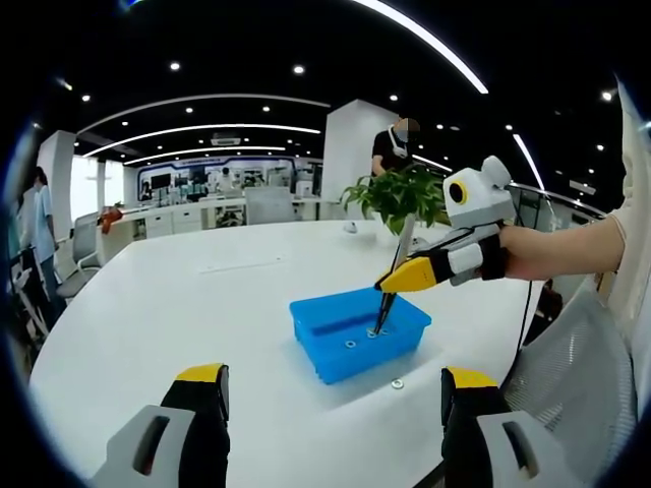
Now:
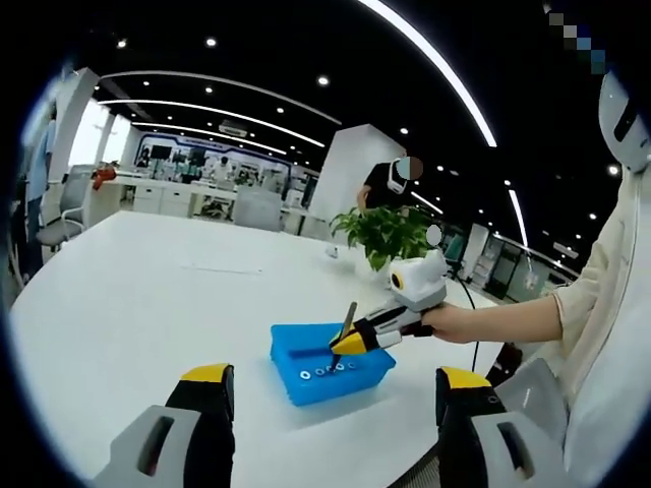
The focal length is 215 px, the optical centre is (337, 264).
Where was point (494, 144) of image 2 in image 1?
[486, 91]
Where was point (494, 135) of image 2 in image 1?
[484, 82]
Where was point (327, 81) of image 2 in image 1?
[303, 69]
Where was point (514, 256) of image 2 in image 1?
[533, 202]
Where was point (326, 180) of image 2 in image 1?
[329, 164]
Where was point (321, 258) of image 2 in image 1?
[341, 235]
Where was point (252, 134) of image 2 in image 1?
[246, 139]
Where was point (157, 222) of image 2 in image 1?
[170, 241]
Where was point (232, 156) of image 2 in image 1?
[232, 165]
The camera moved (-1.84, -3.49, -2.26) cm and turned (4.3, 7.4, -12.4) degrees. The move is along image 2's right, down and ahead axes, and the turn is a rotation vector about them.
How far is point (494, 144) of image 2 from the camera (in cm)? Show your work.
In image 1: (486, 91)
Lens distortion: too large to triangulate
Estimated depth ~ 178.1 cm
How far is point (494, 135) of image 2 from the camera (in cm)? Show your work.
In image 1: (484, 82)
Lens distortion: too large to triangulate
Estimated depth ~ 170.5 cm
